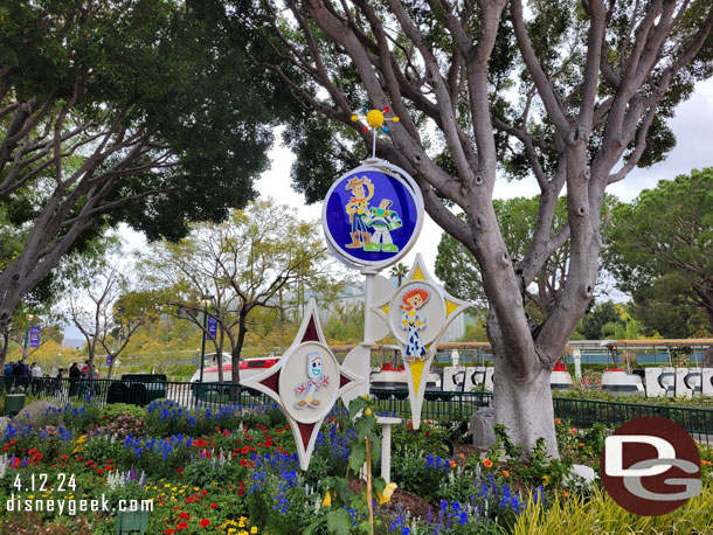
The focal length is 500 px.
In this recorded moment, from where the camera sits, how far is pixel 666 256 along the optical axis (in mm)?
27375

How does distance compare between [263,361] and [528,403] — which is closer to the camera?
[528,403]

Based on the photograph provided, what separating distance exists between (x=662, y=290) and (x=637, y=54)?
2328 centimetres

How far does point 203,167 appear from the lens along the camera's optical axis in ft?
48.3

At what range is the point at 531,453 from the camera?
7.08 m

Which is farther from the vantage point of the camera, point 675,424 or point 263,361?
point 263,361

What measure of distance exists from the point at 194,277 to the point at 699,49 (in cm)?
2109

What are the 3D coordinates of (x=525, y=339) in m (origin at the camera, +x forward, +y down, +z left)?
(7.25, 1.04, -2.44)

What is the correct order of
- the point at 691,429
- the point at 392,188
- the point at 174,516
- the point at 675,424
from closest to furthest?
1. the point at 675,424
2. the point at 174,516
3. the point at 392,188
4. the point at 691,429

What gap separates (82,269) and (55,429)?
20567 millimetres

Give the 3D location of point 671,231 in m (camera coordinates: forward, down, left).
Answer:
(27.44, -1.95, -17.25)

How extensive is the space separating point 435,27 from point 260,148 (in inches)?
276

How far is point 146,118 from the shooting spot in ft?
40.8

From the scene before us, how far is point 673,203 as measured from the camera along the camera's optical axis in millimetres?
27500

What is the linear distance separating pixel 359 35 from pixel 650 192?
26.9 m

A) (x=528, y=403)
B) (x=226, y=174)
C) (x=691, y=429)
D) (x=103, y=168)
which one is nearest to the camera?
(x=528, y=403)

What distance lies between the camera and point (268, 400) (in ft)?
46.7

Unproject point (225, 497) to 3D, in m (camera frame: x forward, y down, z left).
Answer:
(5.25, 2.41, 1.38)

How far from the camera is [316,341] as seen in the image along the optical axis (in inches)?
214

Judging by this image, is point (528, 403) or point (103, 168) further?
point (103, 168)

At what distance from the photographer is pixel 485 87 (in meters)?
7.92

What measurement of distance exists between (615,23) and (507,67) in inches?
89.7

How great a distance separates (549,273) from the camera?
30.0 metres
